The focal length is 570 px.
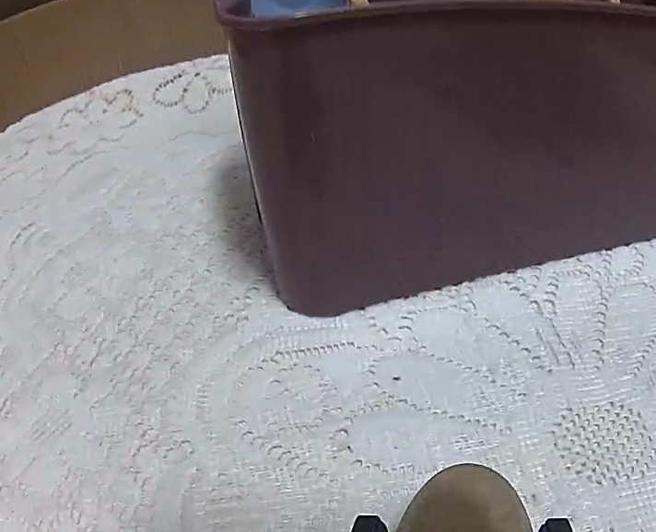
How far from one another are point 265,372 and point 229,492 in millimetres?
43

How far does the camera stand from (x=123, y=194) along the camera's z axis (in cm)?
27.5

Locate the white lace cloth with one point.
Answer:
(89,405)

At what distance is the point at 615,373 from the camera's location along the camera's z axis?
0.165m

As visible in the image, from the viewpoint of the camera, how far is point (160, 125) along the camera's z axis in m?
0.327

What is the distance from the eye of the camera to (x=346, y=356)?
0.597ft

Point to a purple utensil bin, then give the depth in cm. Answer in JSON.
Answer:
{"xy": [486, 147], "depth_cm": 17.0}

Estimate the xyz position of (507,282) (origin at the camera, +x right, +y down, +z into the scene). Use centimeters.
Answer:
(6.6, 0.5, 20.3)

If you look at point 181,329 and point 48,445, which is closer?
point 48,445

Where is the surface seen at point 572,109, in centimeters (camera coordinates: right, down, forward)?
(7.5, -5.3, 16.6)

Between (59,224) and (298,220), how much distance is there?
15.5cm

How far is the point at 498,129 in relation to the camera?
16.7 cm

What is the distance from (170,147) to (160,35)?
4.12 inches

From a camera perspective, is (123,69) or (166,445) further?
(123,69)

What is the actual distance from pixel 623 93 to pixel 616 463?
12.0 cm

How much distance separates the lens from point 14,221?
0.906 feet

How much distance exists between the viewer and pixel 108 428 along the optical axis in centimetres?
17.0

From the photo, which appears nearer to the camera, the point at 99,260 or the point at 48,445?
the point at 48,445

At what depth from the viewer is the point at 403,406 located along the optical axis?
0.165 metres
